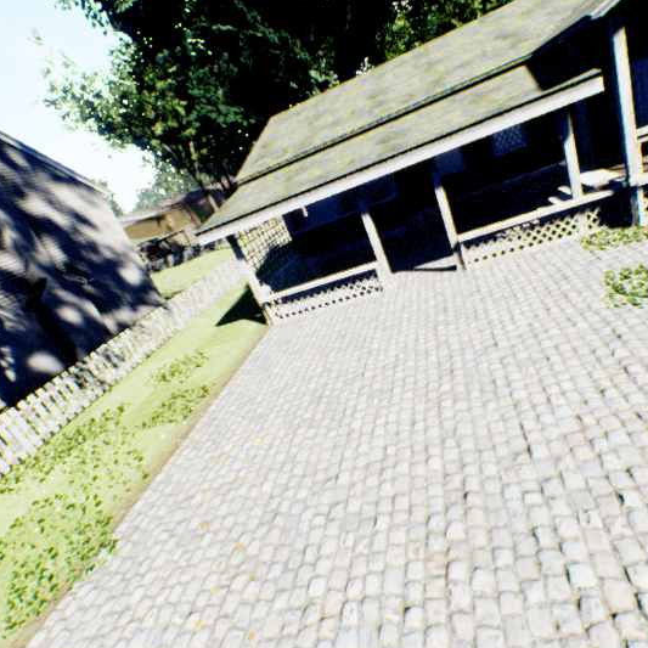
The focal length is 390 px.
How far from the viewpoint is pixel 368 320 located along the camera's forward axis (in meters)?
9.84

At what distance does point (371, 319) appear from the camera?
32.3 ft

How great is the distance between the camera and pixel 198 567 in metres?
5.11

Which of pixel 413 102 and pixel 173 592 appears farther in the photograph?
pixel 413 102

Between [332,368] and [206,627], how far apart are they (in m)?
4.80

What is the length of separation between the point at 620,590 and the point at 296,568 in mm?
3098

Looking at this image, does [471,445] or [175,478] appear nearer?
[471,445]

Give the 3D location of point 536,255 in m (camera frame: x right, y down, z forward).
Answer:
(5.27, -1.69, 9.25)

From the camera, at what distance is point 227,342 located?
12811mm

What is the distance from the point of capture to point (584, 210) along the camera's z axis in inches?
352

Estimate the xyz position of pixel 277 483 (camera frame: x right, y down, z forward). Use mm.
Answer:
(-661, 2331, 5868)

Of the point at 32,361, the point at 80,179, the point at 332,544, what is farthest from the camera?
the point at 80,179

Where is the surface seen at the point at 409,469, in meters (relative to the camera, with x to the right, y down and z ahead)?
(1.11, 1.88, 5.05)

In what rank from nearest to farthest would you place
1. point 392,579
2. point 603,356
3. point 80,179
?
point 392,579, point 603,356, point 80,179

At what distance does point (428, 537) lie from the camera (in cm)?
414

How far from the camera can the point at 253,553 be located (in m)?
4.93

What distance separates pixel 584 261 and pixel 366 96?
10380 millimetres

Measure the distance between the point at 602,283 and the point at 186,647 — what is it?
27.1ft

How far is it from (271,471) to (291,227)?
33.4ft

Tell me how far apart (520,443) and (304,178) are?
8.81 metres

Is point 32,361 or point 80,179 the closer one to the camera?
point 32,361

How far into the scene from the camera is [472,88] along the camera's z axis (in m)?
11.0

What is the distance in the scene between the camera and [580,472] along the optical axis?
4038 mm
